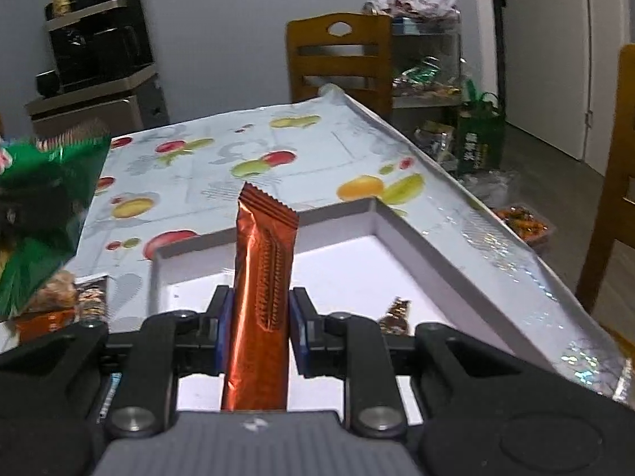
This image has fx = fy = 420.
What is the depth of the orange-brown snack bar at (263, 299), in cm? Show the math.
Actual span ≈ 1.7 cm
Endpoints: (234, 297), (288, 301)
Apparent span = √((288 - 234)² + (301 - 297)²) = 54 px
Distance from the camera = focal length × actual span / apparent span = 420 × 1.7 / 54 = 13.2 cm
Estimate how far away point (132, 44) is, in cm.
139.5
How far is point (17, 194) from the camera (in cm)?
16.5
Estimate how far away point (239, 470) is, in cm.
4.6
